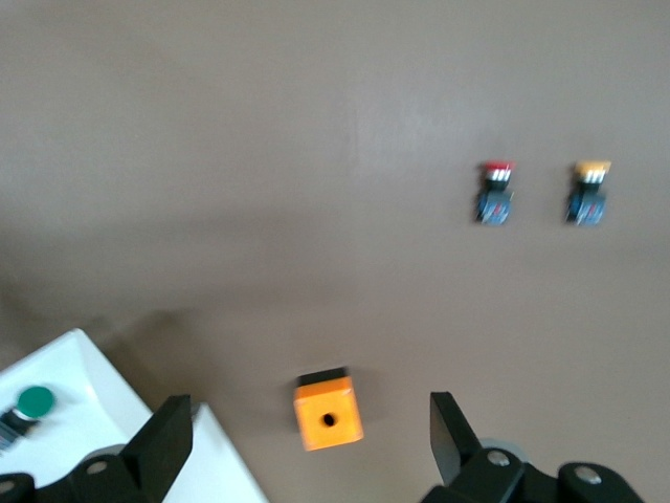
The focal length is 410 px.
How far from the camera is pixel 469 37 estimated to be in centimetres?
50.2

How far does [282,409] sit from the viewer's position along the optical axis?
588 mm

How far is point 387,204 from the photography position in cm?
53.9

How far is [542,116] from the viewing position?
526mm

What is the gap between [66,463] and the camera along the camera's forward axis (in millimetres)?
496

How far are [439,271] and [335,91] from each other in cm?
27.5

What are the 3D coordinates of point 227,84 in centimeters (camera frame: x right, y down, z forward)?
(-13.6, -20.9, 50.0)

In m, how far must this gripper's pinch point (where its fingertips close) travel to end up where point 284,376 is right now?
0.436

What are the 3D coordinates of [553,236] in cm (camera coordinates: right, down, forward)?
(29.9, -2.3, 55.9)

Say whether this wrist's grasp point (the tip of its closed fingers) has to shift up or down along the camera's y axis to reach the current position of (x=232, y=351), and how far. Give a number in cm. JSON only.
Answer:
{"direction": "down", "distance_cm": 7.8}

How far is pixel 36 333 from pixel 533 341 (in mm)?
700

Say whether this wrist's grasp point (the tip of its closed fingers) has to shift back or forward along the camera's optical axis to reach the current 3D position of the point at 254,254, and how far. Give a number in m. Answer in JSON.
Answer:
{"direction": "forward", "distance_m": 0.379}

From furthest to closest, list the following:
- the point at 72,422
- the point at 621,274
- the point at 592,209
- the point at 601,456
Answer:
the point at 601,456
the point at 621,274
the point at 592,209
the point at 72,422

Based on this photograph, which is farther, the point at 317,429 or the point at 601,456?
the point at 601,456

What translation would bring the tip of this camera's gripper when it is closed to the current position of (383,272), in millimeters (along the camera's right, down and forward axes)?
(74, -33, 393)

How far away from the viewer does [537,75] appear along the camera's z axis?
51.5cm

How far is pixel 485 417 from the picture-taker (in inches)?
23.97

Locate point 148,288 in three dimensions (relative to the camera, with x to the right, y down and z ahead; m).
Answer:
(-0.256, 0.048, 0.545)

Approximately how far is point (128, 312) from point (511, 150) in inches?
22.03

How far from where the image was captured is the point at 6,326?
0.545 m

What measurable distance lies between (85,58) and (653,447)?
0.981 metres

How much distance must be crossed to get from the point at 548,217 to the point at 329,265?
0.307 metres

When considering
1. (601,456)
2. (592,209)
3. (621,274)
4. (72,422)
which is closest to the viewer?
(72,422)

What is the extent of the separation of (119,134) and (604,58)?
0.625m

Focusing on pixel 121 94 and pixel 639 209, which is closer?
pixel 121 94

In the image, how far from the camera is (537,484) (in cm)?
10.1

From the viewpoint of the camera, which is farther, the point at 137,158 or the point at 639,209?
the point at 639,209
